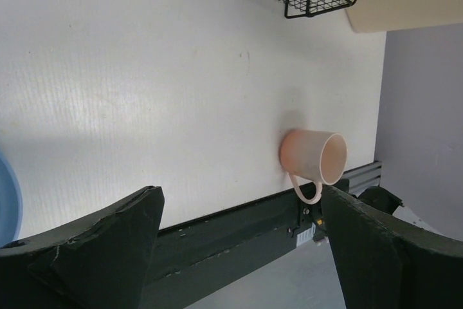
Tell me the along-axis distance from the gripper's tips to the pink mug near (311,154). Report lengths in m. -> 0.212
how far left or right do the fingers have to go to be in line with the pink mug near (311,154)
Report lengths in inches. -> 4.3 right
